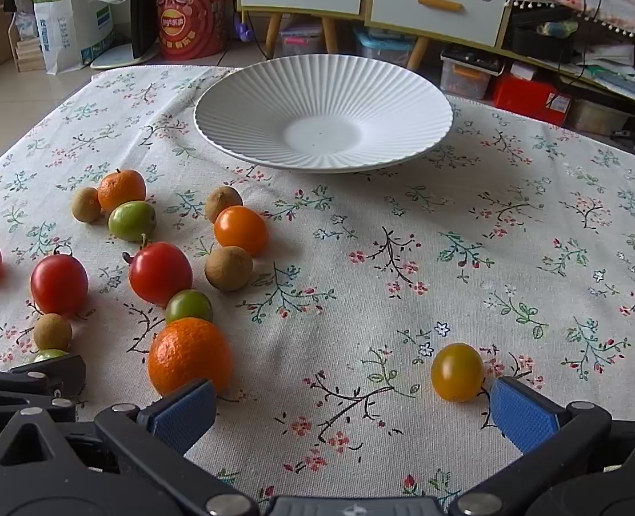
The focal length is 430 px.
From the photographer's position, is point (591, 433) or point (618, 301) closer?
point (591, 433)

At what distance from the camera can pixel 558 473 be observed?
5.7 cm

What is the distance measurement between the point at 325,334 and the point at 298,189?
12.6 cm

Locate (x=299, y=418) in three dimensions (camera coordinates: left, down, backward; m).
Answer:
(0.010, 0.079, -0.201)

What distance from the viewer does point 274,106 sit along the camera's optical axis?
37.7 cm

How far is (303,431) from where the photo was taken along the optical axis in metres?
0.197

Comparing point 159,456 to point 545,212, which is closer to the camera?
point 159,456

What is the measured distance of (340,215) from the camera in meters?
0.296

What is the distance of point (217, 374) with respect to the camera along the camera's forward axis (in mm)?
189

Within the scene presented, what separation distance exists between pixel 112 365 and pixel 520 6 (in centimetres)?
121.3

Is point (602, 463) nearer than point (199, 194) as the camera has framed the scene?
Yes

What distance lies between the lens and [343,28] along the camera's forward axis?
3.859 ft

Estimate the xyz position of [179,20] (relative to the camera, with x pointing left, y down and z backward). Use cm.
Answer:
(47.3, -79.3, -121.5)

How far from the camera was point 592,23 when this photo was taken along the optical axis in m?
0.888

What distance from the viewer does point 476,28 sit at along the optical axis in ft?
3.287

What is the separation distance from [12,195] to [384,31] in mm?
1150

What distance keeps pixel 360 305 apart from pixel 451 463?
10.6 cm

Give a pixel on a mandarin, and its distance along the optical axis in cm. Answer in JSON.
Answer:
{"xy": [188, 355], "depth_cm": 18.1}

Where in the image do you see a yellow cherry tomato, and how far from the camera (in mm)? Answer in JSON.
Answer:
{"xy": [457, 371], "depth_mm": 200}
